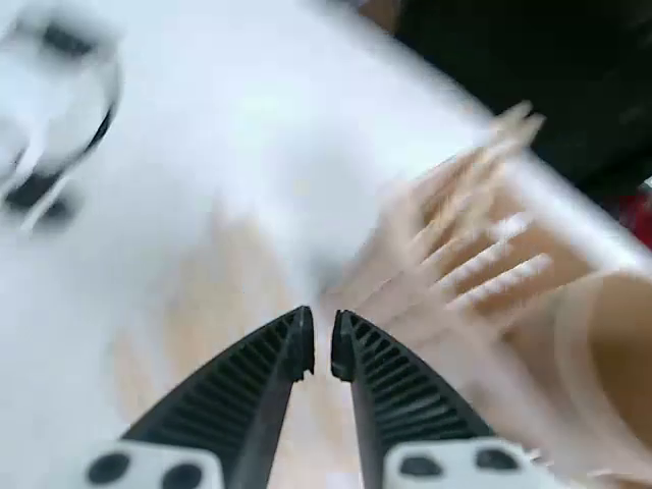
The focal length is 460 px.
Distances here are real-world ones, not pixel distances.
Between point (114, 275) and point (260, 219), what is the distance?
0.369ft

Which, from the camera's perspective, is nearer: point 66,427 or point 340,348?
point 340,348

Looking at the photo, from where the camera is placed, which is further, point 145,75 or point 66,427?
point 145,75

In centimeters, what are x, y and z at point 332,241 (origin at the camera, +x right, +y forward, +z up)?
(-0.2, 37.5, 0.2)

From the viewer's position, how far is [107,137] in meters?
0.369

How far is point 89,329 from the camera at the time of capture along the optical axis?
0.299 metres

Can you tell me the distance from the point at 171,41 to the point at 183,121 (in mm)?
101

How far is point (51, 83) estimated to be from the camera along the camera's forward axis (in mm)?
380

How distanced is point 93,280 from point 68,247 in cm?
3.1

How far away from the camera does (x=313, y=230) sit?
37.5 centimetres

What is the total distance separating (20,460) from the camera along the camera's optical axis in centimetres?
25.9

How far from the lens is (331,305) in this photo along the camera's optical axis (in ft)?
1.139

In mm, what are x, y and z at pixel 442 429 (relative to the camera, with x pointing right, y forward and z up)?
(20, 86, -34)

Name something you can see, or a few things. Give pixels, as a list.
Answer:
- cup [601, 346]

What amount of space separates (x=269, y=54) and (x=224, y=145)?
0.417 ft

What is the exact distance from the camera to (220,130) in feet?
1.312

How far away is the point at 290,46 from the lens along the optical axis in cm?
47.2
